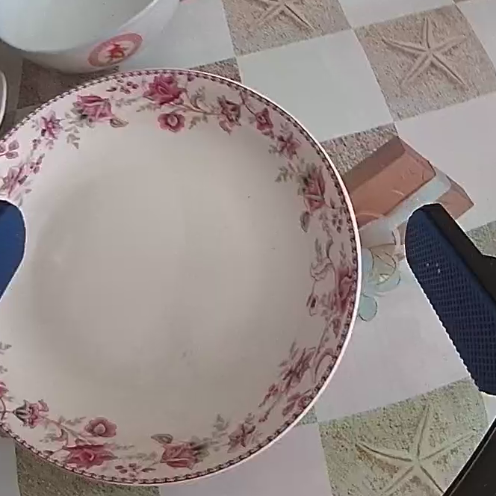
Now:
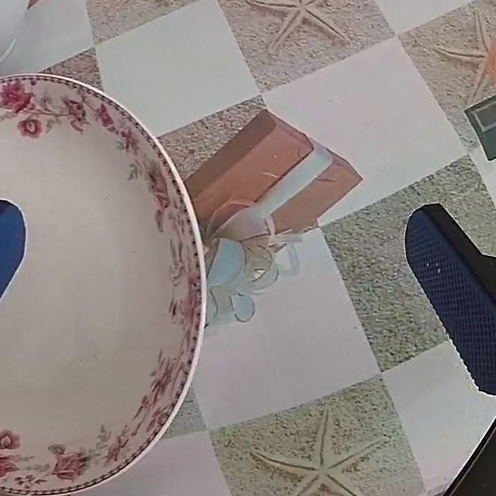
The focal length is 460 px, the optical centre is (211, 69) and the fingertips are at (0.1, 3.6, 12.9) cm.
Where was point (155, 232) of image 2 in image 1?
[298, 232]
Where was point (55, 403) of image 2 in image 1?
[161, 391]
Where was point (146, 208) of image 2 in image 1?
[291, 209]
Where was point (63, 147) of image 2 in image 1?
[206, 144]
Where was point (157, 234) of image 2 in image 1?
[301, 233]
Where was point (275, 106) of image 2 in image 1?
[405, 134]
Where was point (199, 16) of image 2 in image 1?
[338, 46]
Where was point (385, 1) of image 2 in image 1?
out of view
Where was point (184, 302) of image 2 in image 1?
[328, 295]
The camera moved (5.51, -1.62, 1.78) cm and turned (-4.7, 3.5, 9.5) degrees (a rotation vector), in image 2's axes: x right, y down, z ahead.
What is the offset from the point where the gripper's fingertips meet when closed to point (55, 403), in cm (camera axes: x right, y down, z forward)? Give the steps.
Match in image 1: (161, 391)
Lens distortion: too large to triangulate
Depth by eye ~ 14.1 cm
Right of the camera ~ -6.3 cm
Down from the camera ~ 13.4 cm
From the fingertips = (right, down, depth) - fingertips = (-6.3, 13.4, 14.1) - (0.1, 3.6, 12.9) = (-6.4, 9.8, 1.2) cm
Between the fingers? no
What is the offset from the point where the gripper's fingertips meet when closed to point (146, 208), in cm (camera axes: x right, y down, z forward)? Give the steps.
Match in image 1: (291, 209)
Lens distortion: small
Without the rotation = (291, 209) rotated by (4.7, -3.5, -9.5) degrees = (279, 155)
Disparity in x = 279 - 146 = 133 px
Pixels from centre = 279 - 211 = 68 px
Depth = (focal length * move right - pixels from centre * move ahead) / disparity = (460 * 5.51 - 68 * 1.78) / 133 = (2534.6 - 121.04) / 133 = 2413.56 / 133 = 18.1 cm
Right of the camera ~ -2.7 cm
Down from the camera ~ 5.7 cm
From the fingertips = (right, down, depth) - fingertips = (-2.7, 5.7, 18.1) - (0.1, 3.6, 12.9) = (-2.8, 2.1, 5.2) cm
Between the fingers? no
